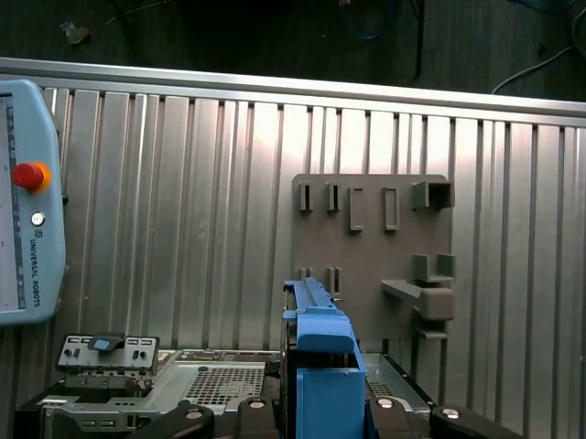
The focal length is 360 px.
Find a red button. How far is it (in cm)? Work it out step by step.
Pixel: (27, 176)
Endpoints: (23, 188), (32, 164)
Size in the image = sqrt((32 - 23)^2 + (188 - 164)^2) = 26 px
Real size ≈ 2.9 cm
Distance = focal length * real size / size in the image = 360 * 2.9 / 26 = 40.2 cm
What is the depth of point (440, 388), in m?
0.484
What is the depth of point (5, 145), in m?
0.431
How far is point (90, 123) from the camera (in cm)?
47.4
